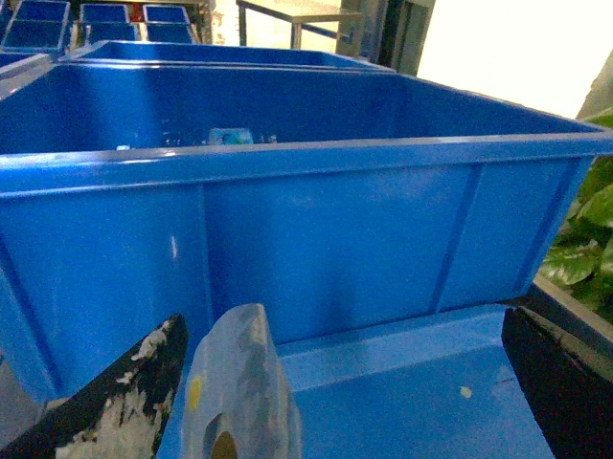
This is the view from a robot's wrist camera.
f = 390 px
Question: From the wrist camera, does the large blue bin at pixel (405, 198) show up left or right of the gripper?
Answer: Going by the photo, right.

Question: How deep is the large blue bin at pixel (405, 198) relative to the fingertips, in the gripper's pointing direction in cm?
Answer: Roughly 15.7 centimeters ahead of the tips.

